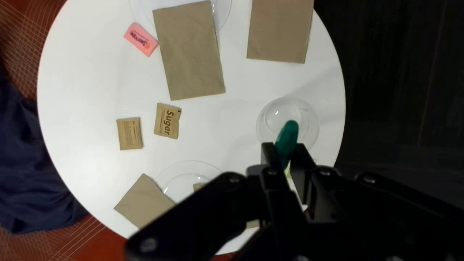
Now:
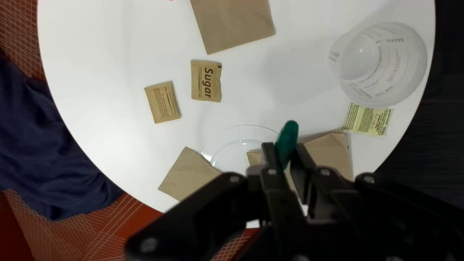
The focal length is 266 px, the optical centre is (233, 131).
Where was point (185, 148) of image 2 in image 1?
[143, 174]
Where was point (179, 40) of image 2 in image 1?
[150, 87]
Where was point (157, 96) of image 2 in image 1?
[126, 128]
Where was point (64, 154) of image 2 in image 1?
[39, 170]
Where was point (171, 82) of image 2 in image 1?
[139, 118]
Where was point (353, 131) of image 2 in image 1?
hidden
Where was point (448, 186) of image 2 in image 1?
hidden
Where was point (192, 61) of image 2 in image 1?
[158, 103]
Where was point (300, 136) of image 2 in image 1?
hidden
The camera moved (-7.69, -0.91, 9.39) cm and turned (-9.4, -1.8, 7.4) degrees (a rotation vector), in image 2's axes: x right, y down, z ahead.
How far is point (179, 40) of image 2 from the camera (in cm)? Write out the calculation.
Match in image 1: (150, 87)
Lens distortion: small
Corrected for the turn = (150, 87) rotated by (9.4, 1.8, -7.4) degrees = (148, 52)
Shift in x = 148 - 179 = -31 px
Pixels from centre = 148 - 233 = -85 px
Depth = (focal length × move right - pixels from centre × move ahead) / shift = (266 × (-7.69) - (-85) × 9.39) / (-31) = (-2045.54 - (-798.15)) / (-31) = -1247.39 / (-31) = 40.2 cm
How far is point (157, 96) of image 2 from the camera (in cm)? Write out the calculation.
Match in image 1: (126, 128)
Lens distortion: small
Corrected for the turn = (126, 128) rotated by (9.4, 1.8, -7.4) degrees = (132, 98)
Shift in x = 132 - 157 = -25 px
Pixels from centre = 132 - 233 = -101 px
Depth = (focal length × move right - pixels from centre × move ahead) / shift = (266 × (-7.69) - (-101) × 9.39) / (-25) = (-2045.54 - (-948.39)) / (-25) = -1097.15 / (-25) = 43.9 cm
